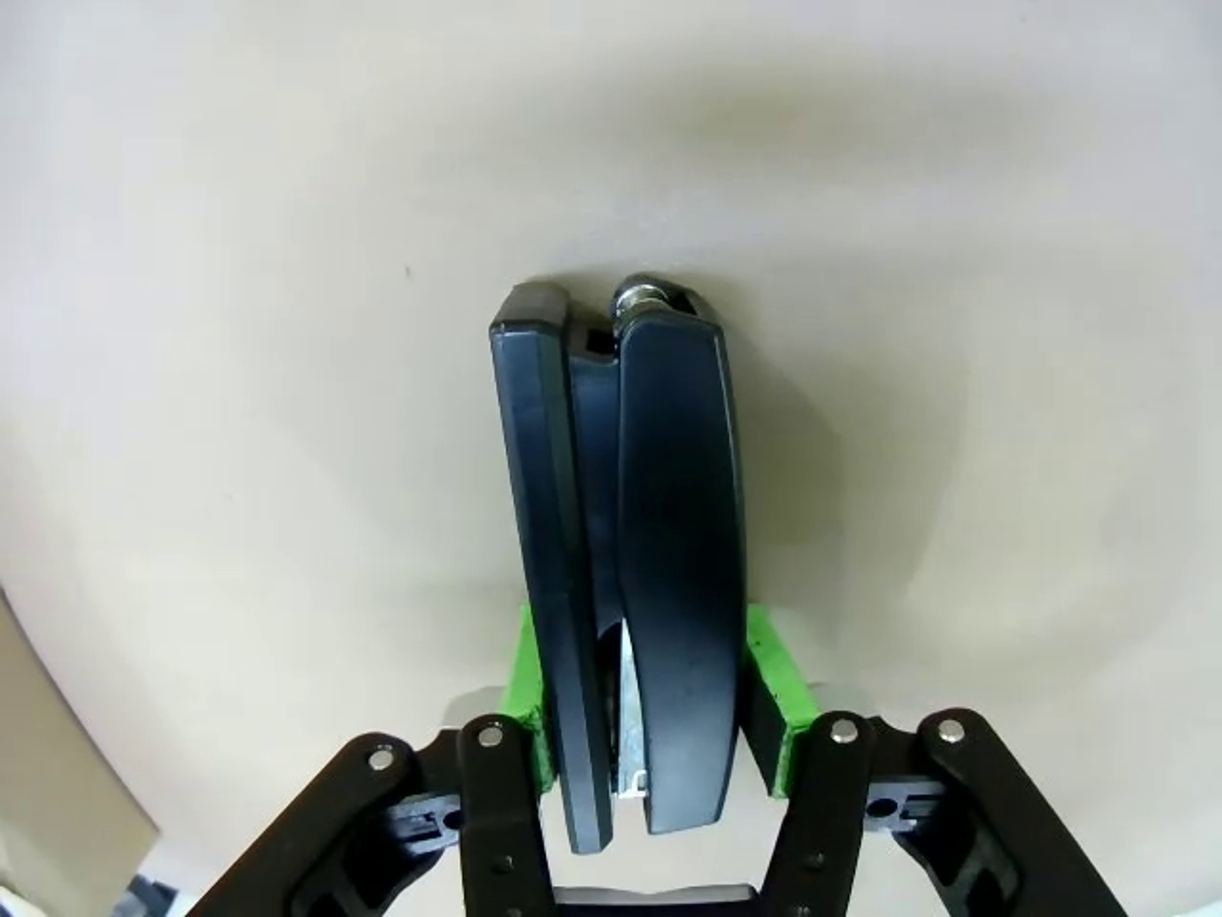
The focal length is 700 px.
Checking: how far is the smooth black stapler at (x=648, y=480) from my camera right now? approx. 10.3 cm
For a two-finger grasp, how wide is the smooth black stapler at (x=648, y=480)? approx. 3.5 cm
